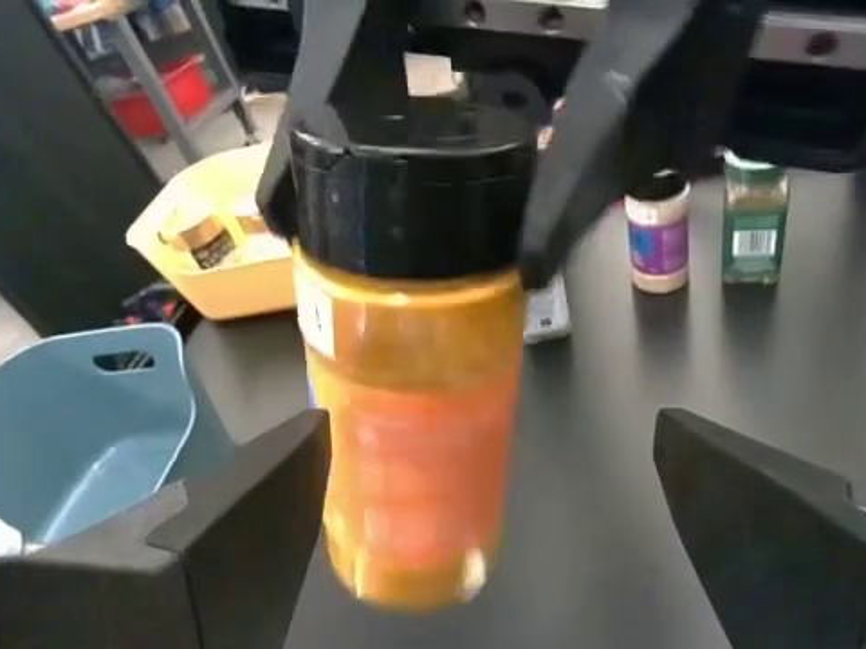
Is the orange jar at (403, 449) left or right of the gripper, and by how much?
Answer: left: 1.8 cm
What's the depth to the orange jar at (403, 449)?
Answer: approximately 11.3 cm
Find how much the orange jar at (403, 449) is above or below the end effector axis, per the wrist camera.
Answer: down: 0.5 cm
